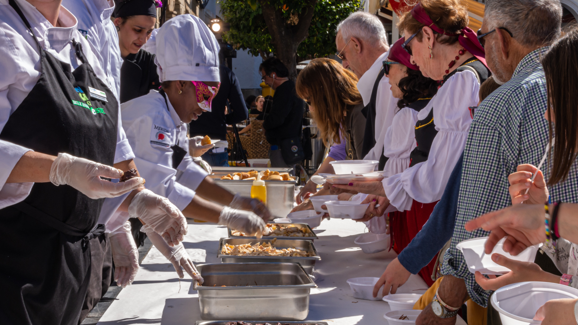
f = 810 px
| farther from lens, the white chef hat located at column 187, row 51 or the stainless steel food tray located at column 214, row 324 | the white chef hat |
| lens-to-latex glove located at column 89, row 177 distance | 1.5m |
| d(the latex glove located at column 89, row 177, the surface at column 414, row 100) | 1.5m |
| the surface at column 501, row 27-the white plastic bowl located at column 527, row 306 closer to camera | the white plastic bowl located at column 527, row 306 |
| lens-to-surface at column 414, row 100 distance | 2.8m |
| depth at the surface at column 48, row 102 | 1.6m |
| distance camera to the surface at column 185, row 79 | 2.4m |
